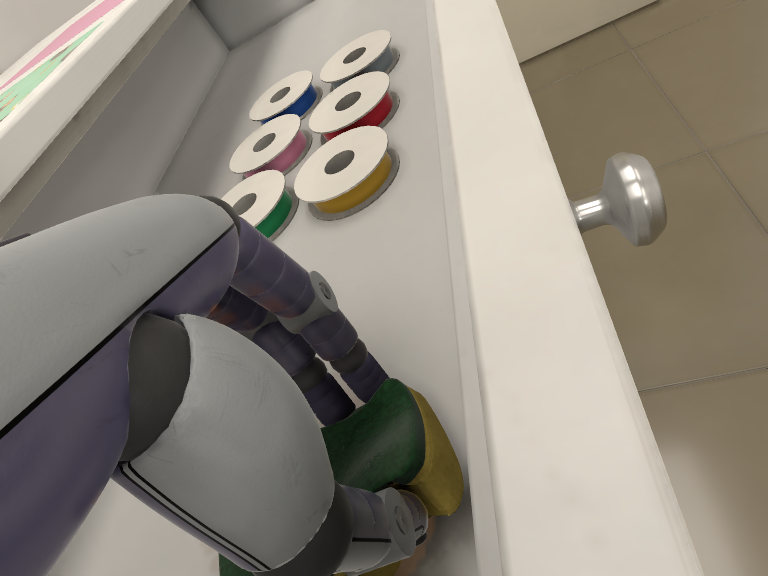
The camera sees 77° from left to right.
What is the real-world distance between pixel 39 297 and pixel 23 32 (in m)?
1.09

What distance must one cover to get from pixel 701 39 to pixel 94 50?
153.3 cm

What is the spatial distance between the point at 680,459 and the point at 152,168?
34.07 inches

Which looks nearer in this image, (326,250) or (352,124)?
(326,250)

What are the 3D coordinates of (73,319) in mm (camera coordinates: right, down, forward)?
(-42, 4, 65)

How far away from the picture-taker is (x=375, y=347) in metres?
0.25

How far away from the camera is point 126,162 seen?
0.54 metres

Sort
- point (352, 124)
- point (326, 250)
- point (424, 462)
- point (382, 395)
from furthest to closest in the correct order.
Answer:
point (352, 124)
point (326, 250)
point (382, 395)
point (424, 462)

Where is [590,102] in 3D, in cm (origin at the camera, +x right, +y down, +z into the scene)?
(59.1, -53.1, 137.2)

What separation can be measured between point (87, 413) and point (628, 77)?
1.61m

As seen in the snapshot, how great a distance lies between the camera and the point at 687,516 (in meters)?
0.70

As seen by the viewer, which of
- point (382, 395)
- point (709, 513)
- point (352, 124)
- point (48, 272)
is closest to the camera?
point (48, 272)

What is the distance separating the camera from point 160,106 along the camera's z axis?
0.62 metres

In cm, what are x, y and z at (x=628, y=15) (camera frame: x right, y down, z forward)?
(78.8, -87.8, 154.5)

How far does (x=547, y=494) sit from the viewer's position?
50mm

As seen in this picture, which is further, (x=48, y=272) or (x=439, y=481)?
(x=439, y=481)

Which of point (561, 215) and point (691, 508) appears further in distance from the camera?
point (691, 508)

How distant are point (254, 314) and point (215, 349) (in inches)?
3.73

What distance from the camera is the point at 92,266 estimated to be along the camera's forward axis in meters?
0.07

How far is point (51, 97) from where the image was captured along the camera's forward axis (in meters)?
0.31

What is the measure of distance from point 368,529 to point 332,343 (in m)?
0.07

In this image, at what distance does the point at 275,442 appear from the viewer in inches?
3.34

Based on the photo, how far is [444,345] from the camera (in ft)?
0.77
